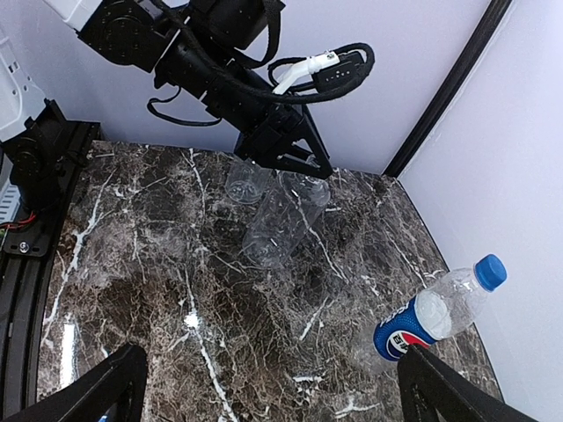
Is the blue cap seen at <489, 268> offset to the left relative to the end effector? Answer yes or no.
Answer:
no
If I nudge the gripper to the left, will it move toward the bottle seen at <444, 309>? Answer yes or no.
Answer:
no
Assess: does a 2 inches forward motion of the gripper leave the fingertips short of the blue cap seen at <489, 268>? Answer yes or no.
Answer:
yes
